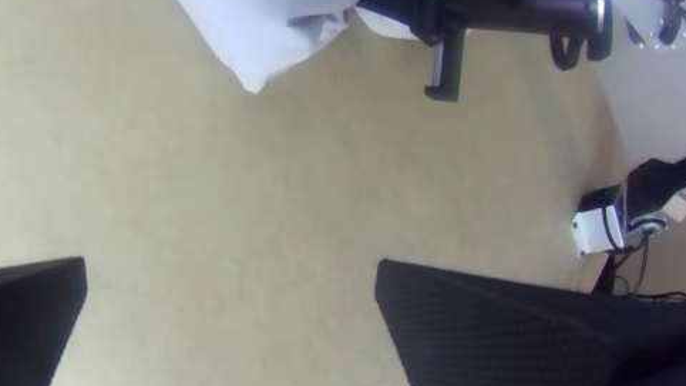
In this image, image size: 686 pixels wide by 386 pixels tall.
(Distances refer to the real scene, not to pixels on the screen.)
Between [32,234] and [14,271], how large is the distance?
17.3 centimetres

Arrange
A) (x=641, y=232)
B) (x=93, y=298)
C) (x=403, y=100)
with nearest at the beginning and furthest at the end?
(x=93, y=298) < (x=403, y=100) < (x=641, y=232)

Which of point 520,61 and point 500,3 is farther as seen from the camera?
point 520,61

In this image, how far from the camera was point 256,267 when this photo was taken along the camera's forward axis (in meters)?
0.294

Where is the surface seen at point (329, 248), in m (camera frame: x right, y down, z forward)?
(-0.009, 0.037, 0.331)

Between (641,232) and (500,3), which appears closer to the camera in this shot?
(500,3)

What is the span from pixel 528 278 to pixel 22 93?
47.4 centimetres

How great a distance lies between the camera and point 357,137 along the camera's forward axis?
1.195 feet

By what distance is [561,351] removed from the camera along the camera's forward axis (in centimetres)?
6.0

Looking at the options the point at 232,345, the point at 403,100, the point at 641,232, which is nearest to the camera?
the point at 232,345

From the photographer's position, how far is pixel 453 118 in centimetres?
44.2

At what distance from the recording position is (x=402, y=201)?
1.250 feet

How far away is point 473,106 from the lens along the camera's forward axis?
1.538ft

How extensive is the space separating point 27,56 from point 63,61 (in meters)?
0.022

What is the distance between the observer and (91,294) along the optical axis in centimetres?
23.0

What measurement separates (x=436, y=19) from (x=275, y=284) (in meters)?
0.215

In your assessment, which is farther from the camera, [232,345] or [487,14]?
[487,14]

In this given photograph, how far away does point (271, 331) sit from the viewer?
0.294 meters

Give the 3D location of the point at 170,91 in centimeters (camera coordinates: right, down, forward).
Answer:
(-10.3, -6.1, 27.7)

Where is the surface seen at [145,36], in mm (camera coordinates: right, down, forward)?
(-119, -96, 272)

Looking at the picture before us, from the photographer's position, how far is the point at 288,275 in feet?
1.009

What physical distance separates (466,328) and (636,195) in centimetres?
56.4
